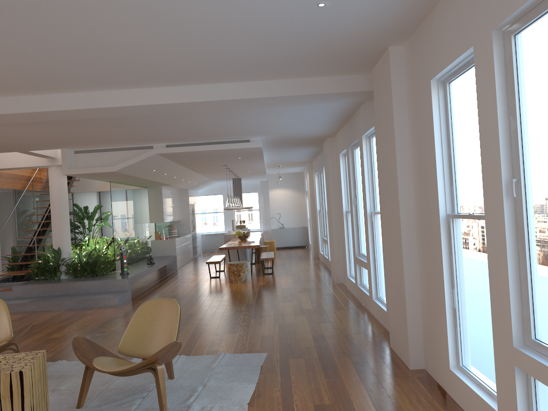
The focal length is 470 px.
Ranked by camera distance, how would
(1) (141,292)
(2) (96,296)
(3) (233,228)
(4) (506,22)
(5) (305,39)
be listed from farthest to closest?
1. (3) (233,228)
2. (1) (141,292)
3. (2) (96,296)
4. (5) (305,39)
5. (4) (506,22)

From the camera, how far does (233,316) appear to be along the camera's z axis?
21.8 feet

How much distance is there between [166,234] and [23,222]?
4612mm

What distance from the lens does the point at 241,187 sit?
15.4m

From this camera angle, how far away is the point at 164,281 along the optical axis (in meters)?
10.5

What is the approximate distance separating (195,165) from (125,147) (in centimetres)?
234

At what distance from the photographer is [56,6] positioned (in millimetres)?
2931

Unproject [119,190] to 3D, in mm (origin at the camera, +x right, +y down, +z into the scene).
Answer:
(-3431, -326, 10511)

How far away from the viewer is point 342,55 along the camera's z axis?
427 centimetres

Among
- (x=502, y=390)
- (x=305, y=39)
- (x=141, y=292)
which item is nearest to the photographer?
(x=502, y=390)

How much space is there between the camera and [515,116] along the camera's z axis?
8.04ft

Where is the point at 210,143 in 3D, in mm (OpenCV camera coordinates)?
(-1102, -1083, 8247)

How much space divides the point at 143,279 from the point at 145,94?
6472mm

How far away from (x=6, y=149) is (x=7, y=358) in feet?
17.7

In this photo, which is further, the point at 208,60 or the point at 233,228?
the point at 233,228

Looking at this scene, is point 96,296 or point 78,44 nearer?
point 78,44

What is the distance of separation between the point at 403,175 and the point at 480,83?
1.48m

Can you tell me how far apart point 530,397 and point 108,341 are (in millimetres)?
4649

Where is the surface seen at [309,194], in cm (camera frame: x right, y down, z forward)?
(103, -32, 1368)

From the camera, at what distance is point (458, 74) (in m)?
3.23

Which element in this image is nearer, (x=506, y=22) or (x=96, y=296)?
(x=506, y=22)

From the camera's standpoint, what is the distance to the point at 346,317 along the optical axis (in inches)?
242

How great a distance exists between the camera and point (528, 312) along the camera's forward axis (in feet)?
8.03
